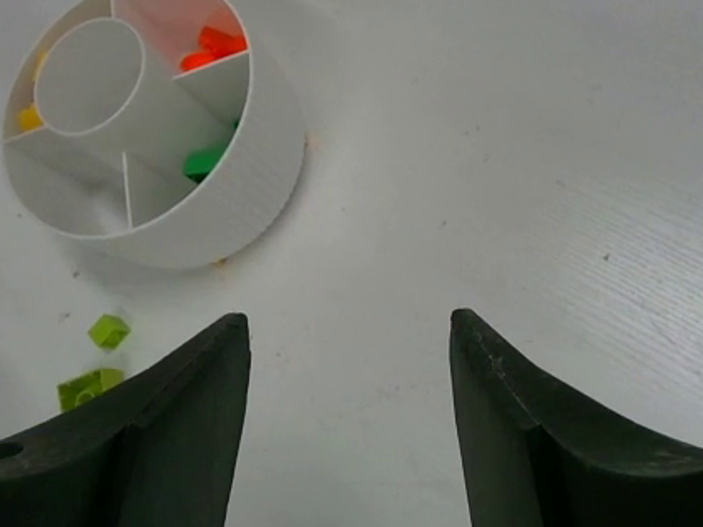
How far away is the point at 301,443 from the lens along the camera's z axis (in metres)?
0.36

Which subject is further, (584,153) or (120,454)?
(584,153)

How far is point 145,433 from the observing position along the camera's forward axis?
83mm

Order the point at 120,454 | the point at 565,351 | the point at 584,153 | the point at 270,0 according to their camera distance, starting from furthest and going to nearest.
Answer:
the point at 270,0
the point at 584,153
the point at 565,351
the point at 120,454

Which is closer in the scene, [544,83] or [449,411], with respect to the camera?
[449,411]

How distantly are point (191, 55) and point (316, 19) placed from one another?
3.46 inches

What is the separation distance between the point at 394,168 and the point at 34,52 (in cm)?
21.1

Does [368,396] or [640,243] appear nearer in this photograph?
[640,243]

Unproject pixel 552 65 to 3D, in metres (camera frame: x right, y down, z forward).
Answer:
(0.115, -0.113, 0.366)

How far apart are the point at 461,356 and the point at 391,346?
0.762 ft

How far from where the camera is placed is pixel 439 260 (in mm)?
359

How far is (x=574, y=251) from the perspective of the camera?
338 mm

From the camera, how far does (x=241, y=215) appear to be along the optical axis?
1.137 feet

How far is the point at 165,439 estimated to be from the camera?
0.09 m

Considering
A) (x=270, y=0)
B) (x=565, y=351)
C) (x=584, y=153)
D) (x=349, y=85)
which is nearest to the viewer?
(x=565, y=351)

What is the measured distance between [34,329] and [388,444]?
0.806 ft

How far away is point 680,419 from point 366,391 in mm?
155

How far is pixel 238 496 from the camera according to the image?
36.2 cm

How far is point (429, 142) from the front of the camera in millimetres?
378

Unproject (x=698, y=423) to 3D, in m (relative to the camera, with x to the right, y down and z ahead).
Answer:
(0.162, 0.074, 0.302)

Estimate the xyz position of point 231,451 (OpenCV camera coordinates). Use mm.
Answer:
(-23, 36, 128)

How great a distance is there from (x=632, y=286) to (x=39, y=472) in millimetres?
313

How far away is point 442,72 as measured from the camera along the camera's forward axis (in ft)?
1.27
